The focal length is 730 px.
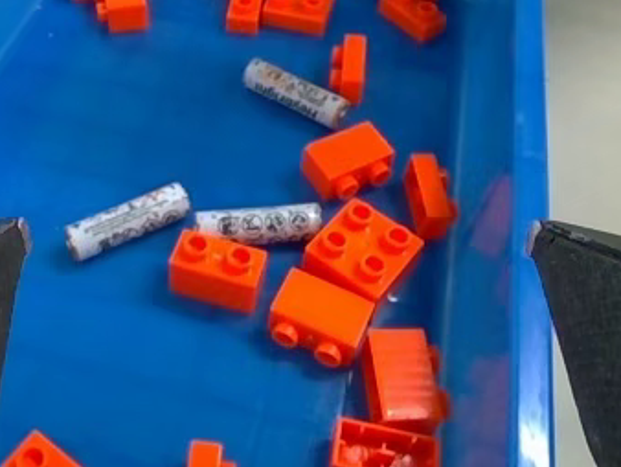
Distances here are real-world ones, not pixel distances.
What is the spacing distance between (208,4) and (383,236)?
0.16 m

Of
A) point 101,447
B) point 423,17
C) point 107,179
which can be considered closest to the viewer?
point 101,447

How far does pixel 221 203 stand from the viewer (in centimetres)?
27.6

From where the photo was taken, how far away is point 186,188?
0.28 m

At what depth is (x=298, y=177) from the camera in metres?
0.29

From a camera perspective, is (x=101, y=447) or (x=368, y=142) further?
(x=368, y=142)

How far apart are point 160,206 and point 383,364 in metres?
0.09

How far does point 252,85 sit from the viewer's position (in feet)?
1.00

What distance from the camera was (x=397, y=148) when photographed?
30.2 cm

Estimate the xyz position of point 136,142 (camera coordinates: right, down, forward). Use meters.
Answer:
(-0.071, -0.037, 0.289)

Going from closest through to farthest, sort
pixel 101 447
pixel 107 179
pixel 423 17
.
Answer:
pixel 101 447, pixel 107 179, pixel 423 17

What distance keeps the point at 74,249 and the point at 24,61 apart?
112 mm

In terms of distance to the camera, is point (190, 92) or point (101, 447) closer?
point (101, 447)

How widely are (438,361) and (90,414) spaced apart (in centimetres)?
11.0

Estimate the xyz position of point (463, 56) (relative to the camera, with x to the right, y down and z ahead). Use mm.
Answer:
(68, -80, 335)

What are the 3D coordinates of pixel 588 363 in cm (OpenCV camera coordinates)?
(3.3, 1.6, 9.4)

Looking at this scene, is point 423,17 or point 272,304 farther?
point 423,17

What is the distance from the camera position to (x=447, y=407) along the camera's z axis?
228mm

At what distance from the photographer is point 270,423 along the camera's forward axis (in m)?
0.23

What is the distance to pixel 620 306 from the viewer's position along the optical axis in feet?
0.28

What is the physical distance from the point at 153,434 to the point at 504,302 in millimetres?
110

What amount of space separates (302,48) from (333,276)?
0.13 metres

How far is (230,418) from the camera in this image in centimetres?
22.8
